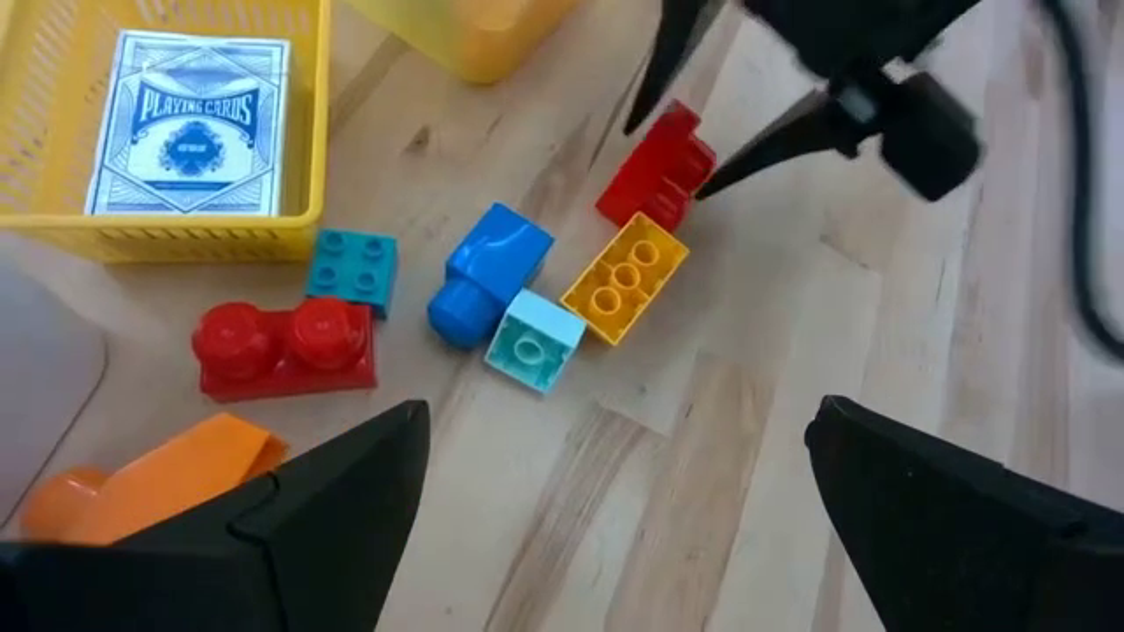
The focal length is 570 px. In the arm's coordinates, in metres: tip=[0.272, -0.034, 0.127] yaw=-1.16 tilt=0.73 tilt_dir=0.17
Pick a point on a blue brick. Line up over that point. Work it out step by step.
Blue brick: at (353, 272)
Where the gripper would land: (522, 482)
Offset right in the picture ≈ -0.075 m
Offset up in the picture ≈ 0.082 m
Picture right, in the arm's axes = (cos(yaw), sin(yaw)) = (cos(-1.16), sin(-1.16)) = (0.399, -0.917)
Picture up, in the arm's axes = (-sin(yaw), cos(yaw)) = (0.917, 0.399)
Move = offset right × picture right + offset up × picture up = -0.075 × (0.399, -0.917) + 0.082 × (0.917, 0.399) = (0.045, 0.101) m
New position = tip + move = (0.272, -0.034) + (0.045, 0.101) = (0.317, 0.067) m
Distance to move = √(0.045² + 0.101²) = 0.111 m
Lined up already (within 0.02 m)? 0.111 ≥ 0.02, so no
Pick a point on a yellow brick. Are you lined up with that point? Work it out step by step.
Yellow brick: at (615, 290)
Where the gripper would land: (522, 482)
Offset right in the picture ≈ 0.039 m
Offset up in the picture ≈ 0.084 m
Picture right, in the arm's axes = (cos(yaw), sin(yaw)) = (cos(-1.16), sin(-1.16)) = (0.399, -0.917)
Picture up, in the arm's axes = (-sin(yaw), cos(yaw)) = (0.917, 0.399)
Move = offset right × picture right + offset up × picture up = 0.039 × (0.399, -0.917) + 0.084 × (0.917, 0.399) = (0.093, -0.002) m
New position = tip + move = (0.272, -0.034) + (0.093, -0.002) = (0.365, -0.036) m
Distance to move = √(0.093² + (-0.002)²) = 0.093 m
Lined up (within 0.02 m)? 0.093 ≥ 0.02, so no
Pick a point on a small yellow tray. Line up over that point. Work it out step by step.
Small yellow tray: at (57, 32)
Where the gripper would land: (522, 482)
Offset right in the picture ≈ -0.199 m
Offset up in the picture ≈ 0.172 m
Picture right, in the arm's axes = (cos(yaw), sin(yaw)) = (cos(-1.16), sin(-1.16)) = (0.399, -0.917)
Picture up, in the arm's axes = (-sin(yaw), cos(yaw)) = (0.917, 0.399)
Move = offset right × picture right + offset up × picture up = -0.199 × (0.399, -0.917) + 0.172 × (0.917, 0.399) = (0.078, 0.251) m
New position = tip + move = (0.272, -0.034) + (0.078, 0.251) = (0.350, 0.217) m
Distance to move = √(0.078² + 0.251²) = 0.263 m
Lined up already (within 0.02 m)? 0.263 ≥ 0.02, so no
